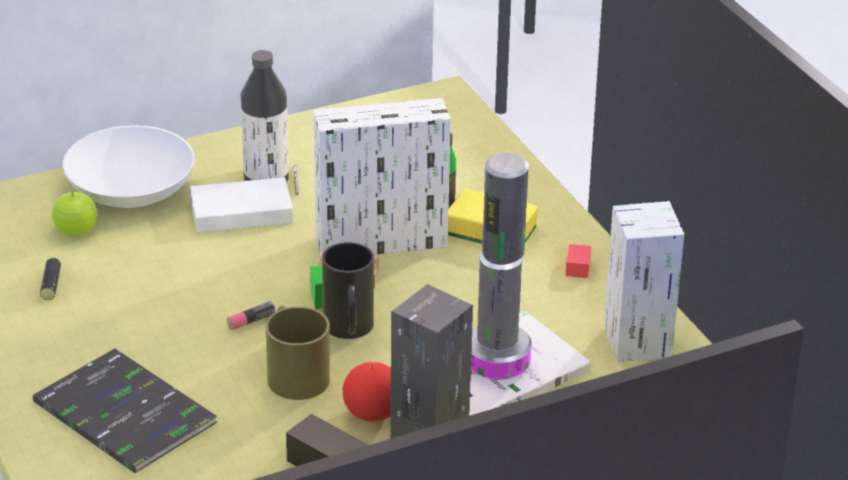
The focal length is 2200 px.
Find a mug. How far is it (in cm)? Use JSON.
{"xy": [348, 289], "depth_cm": 281.5}
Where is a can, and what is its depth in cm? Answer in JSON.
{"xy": [498, 304], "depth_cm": 273.8}
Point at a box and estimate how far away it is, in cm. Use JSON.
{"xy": [430, 361], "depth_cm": 258.8}
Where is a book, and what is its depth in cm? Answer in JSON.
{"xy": [125, 410], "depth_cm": 273.8}
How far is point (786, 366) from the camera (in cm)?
270.6
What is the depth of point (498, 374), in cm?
278.3
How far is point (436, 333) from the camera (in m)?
2.558
